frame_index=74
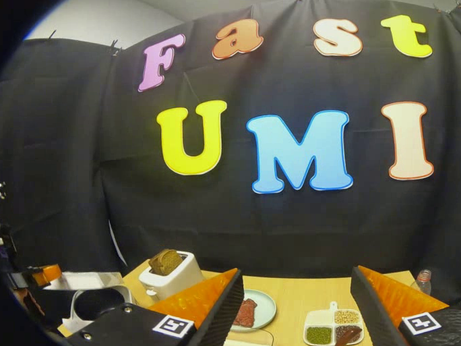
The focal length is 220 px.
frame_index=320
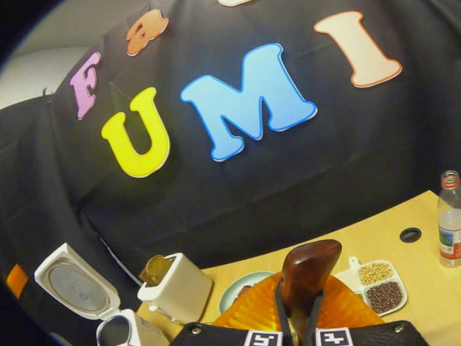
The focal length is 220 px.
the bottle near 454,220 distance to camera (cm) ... 17.3
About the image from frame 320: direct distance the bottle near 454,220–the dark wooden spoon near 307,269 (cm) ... 29.0
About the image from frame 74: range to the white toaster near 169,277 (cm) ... 52.7
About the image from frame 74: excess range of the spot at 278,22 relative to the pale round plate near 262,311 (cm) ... 16.3
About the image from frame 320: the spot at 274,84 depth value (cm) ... 53.8
